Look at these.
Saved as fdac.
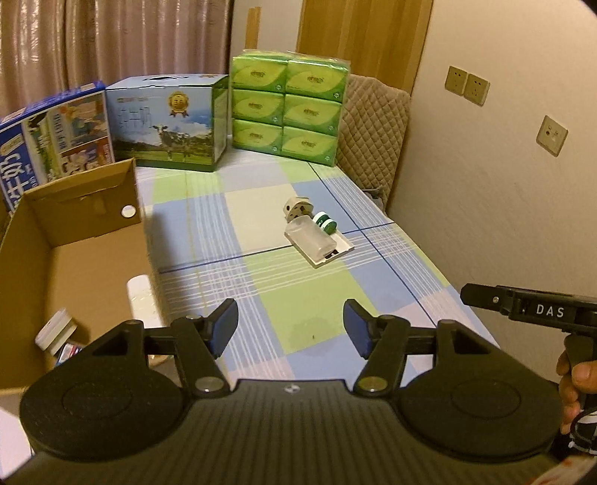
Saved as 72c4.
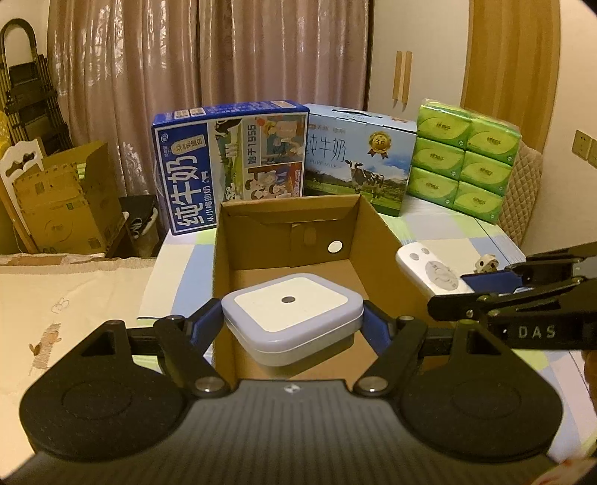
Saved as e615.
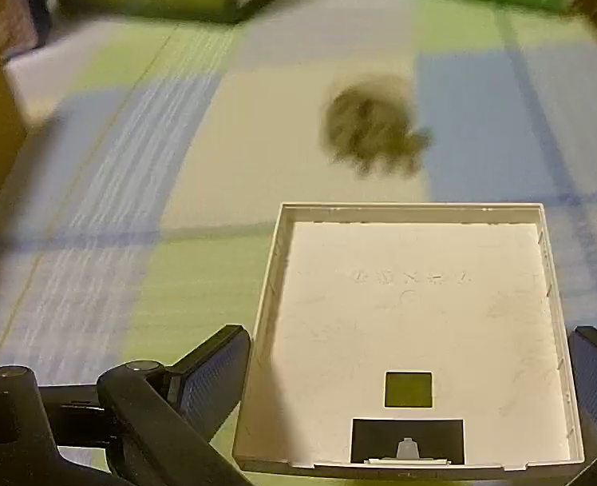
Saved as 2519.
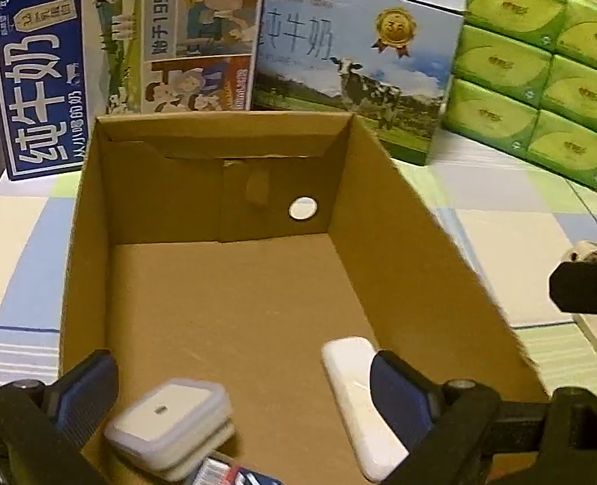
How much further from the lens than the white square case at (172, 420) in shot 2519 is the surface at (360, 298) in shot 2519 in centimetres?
It's 16.2 centimeters farther away.
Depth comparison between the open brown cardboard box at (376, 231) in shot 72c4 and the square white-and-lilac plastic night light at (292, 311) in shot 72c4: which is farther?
That would be the open brown cardboard box.
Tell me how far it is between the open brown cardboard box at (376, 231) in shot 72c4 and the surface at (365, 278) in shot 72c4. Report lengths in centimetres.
About 8.8 centimeters apart.
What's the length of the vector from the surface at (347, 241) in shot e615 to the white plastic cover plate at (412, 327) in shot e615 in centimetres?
The distance is about 3.4 centimeters.
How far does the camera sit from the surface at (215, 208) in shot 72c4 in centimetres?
It's roughly 52.1 centimeters from the lens.
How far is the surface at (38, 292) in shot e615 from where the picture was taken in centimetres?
Looks like 30.9 centimeters.
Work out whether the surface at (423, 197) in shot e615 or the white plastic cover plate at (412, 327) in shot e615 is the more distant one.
It's the surface at (423, 197) in shot e615.
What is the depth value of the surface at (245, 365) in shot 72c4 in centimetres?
That's 31.6 centimeters.
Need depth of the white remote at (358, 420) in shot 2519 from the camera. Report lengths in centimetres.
I'd estimate 32.2 centimeters.
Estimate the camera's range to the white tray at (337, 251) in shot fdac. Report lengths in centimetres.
Around 46.3 centimeters.
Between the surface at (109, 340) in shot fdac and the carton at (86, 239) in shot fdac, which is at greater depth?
Probably the carton at (86, 239) in shot fdac.
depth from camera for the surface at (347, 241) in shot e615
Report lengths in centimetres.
Roughly 16.5 centimeters.
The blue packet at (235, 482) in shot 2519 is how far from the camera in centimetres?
Close to 25.8 centimeters.
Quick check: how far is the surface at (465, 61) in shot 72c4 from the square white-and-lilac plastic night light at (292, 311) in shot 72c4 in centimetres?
About 85.3 centimeters apart.
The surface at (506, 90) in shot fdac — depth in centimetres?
Maybe 56.0 centimeters.
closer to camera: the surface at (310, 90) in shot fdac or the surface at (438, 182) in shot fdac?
That's the surface at (310, 90) in shot fdac.
